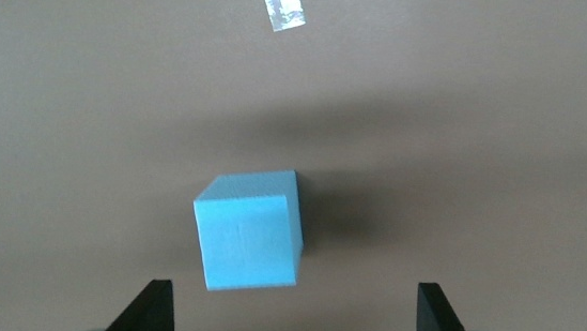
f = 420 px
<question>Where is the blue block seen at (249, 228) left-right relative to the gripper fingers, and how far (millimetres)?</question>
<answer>left by 32</answer>
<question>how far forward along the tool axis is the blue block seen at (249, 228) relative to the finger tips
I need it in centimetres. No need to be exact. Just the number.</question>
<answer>7</answer>
